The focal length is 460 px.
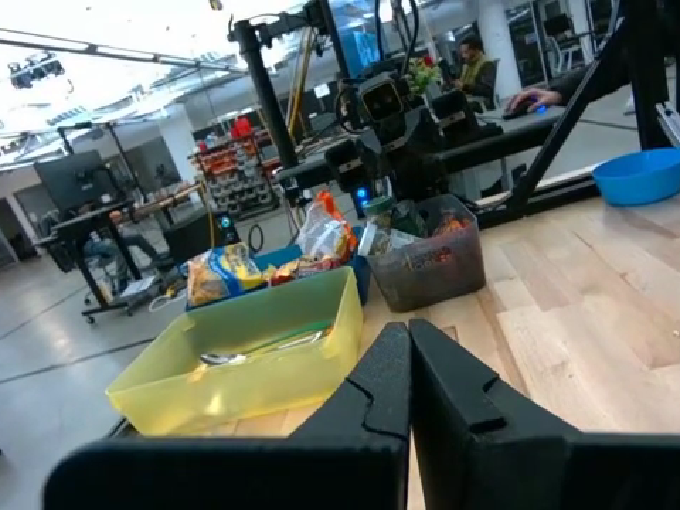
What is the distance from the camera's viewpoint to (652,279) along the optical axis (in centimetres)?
42.7

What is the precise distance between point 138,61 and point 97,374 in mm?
3351

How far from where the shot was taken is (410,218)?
630mm

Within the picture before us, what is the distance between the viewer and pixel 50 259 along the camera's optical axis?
5826 mm

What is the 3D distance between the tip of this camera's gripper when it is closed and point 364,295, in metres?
0.518

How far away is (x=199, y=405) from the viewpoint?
454 mm

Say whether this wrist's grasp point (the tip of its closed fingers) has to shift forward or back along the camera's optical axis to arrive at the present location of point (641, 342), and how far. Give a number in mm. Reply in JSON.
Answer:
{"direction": "forward", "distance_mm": 245}

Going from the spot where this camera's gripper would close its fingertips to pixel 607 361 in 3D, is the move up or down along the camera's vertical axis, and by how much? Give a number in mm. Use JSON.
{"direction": "down", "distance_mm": 64}

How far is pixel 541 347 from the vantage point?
394 millimetres

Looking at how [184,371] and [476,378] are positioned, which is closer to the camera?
[476,378]

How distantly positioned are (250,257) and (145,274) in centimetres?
458.2

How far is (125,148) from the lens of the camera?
5100mm

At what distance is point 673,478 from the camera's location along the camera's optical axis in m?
0.035

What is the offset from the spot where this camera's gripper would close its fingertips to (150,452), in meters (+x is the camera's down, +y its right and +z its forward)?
(-0.005, -0.030, -0.072)

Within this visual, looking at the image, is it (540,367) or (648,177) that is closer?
(540,367)

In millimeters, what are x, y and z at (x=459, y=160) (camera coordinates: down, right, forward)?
(-237, 303, 1144)

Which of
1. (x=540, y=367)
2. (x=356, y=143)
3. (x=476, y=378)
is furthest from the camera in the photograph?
(x=356, y=143)

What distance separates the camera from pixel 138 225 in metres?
5.043

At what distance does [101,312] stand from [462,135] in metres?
4.808

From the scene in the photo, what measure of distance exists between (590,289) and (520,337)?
101 millimetres

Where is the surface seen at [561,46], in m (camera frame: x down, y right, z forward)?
(-2.147, 2.279, 4.589)

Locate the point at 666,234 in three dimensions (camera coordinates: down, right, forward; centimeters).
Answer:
(-2.3, 37.1, 49.9)

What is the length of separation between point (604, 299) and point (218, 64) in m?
5.375

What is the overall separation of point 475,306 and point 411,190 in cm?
25.7

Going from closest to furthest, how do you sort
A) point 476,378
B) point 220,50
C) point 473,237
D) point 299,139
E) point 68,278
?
point 476,378 → point 473,237 → point 299,139 → point 220,50 → point 68,278

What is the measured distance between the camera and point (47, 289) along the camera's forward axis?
5.548 m

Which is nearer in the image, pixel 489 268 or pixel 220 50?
pixel 489 268
